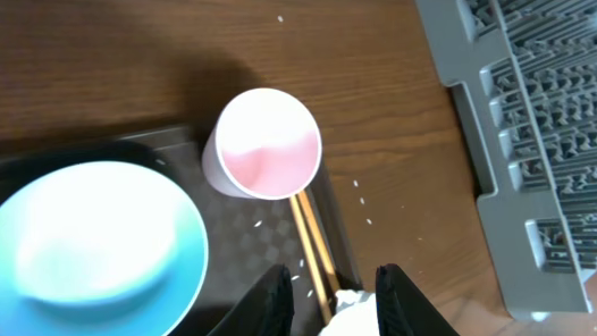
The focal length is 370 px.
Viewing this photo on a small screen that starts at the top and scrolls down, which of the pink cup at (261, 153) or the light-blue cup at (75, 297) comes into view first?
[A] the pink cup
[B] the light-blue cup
A
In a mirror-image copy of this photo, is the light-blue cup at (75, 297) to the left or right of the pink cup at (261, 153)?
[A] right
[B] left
A
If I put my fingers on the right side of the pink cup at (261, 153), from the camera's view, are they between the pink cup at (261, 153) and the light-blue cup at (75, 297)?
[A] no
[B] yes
A
